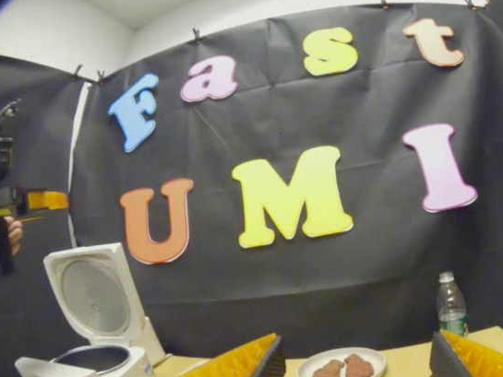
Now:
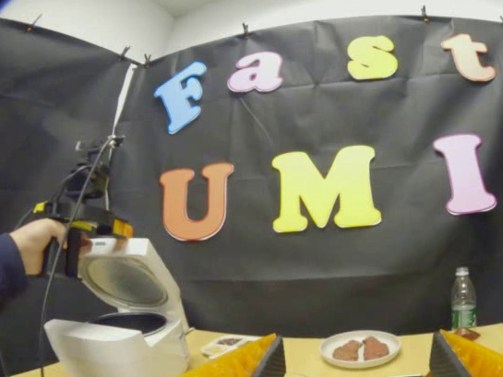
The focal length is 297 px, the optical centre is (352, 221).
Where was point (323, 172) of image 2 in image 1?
[286, 179]
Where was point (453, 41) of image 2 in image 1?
[416, 27]
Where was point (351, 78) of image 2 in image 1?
[308, 75]
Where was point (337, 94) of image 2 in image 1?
[295, 93]
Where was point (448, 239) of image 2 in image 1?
[428, 239]
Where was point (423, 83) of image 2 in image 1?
[386, 73]
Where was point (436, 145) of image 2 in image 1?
[405, 138]
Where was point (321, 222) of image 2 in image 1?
[289, 233]
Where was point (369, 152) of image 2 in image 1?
[334, 152]
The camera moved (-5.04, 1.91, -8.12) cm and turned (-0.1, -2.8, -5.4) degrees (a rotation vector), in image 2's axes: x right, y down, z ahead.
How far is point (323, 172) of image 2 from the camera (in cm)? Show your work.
Match in image 1: (286, 179)
Lens distortion: too large to triangulate
Depth ≈ 98.6 cm
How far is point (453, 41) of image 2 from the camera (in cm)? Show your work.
Match in image 1: (416, 27)
Lens distortion: too large to triangulate
Depth ≈ 98.1 cm
